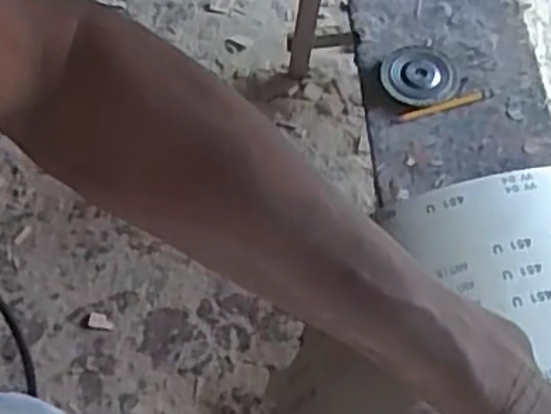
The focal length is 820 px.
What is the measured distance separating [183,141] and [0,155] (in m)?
1.54

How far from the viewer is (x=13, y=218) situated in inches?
68.40

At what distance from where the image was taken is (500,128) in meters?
0.92

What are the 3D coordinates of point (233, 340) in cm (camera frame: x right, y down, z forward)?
(-7.1, 24.4, 154.5)

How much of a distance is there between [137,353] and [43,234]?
323 millimetres

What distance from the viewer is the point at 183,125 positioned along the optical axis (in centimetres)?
37.3

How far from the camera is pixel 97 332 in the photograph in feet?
5.21

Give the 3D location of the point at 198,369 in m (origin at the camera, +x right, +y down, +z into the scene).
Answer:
(-0.134, 0.292, 1.538)

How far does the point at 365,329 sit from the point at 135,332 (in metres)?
1.26

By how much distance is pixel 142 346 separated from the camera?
1565mm

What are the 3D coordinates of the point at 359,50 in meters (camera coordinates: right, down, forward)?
(0.108, -0.198, 1.022)

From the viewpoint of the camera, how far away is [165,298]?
63.19 inches

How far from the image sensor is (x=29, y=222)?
171.4 centimetres

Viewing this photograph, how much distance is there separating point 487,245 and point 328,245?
1.682 ft

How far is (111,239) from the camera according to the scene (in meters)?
1.68

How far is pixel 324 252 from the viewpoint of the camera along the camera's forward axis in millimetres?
358
